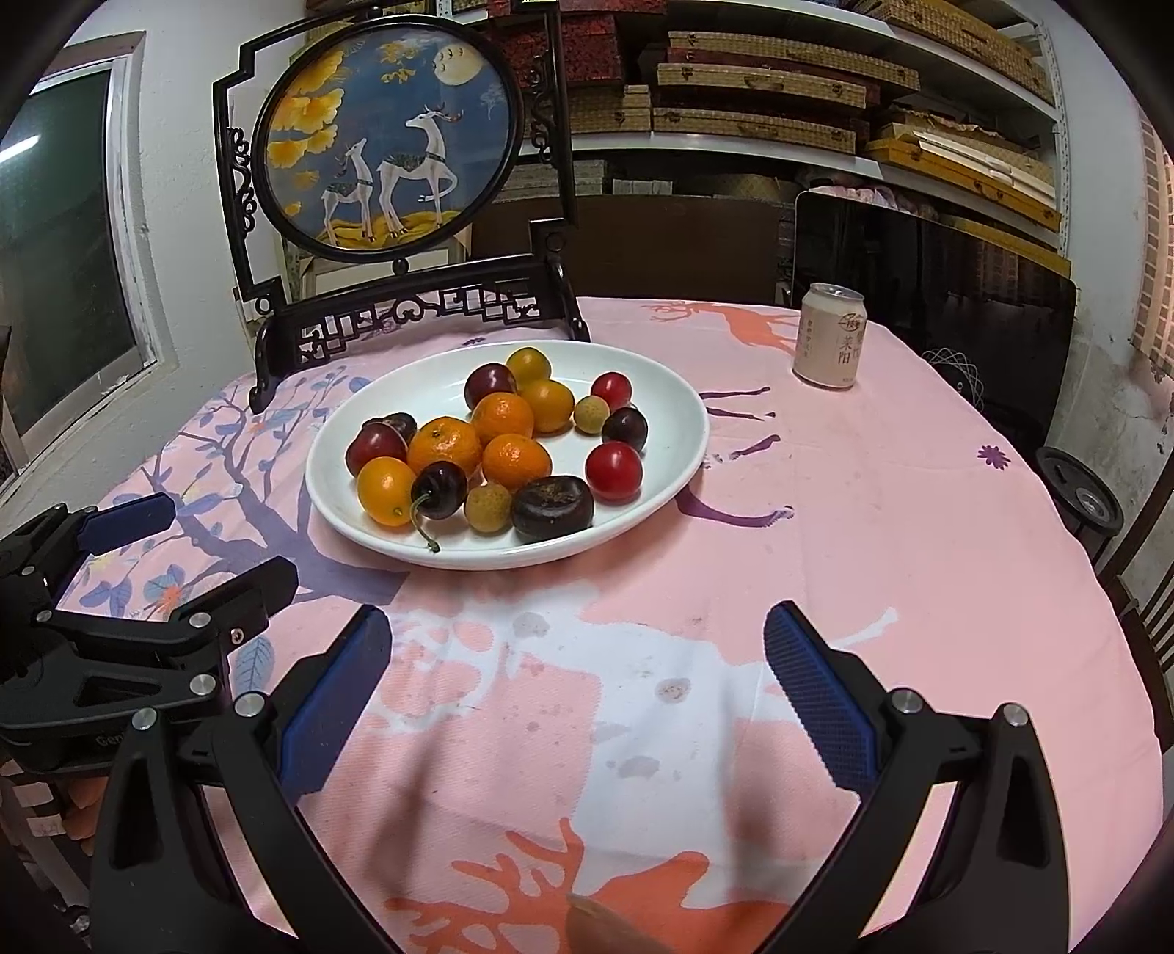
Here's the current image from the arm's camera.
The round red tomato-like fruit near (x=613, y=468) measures 0.030 m across.
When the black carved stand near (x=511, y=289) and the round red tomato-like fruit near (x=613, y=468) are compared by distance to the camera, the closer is the round red tomato-like fruit.
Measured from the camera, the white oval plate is 0.350 m away.
